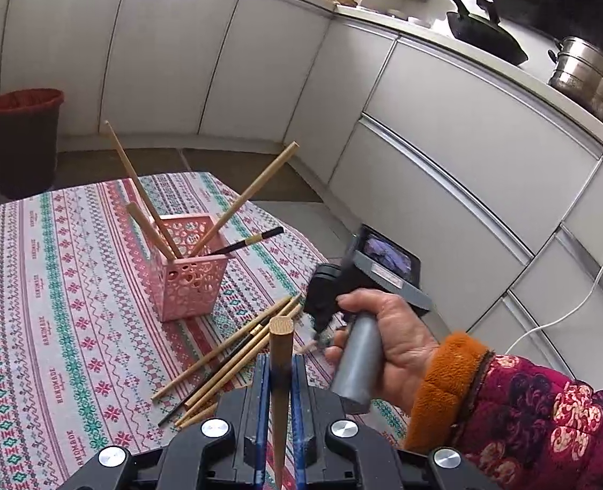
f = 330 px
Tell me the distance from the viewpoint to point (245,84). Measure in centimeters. About 119.0 centimeters
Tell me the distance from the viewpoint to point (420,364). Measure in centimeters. About 20.9 centimeters
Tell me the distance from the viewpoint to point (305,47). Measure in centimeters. About 118.4 centimeters
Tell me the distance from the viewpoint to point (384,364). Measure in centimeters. About 22.9 centimeters
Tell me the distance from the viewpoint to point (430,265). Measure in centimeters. About 90.5 centimeters
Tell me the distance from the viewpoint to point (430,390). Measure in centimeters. About 17.8 centimeters
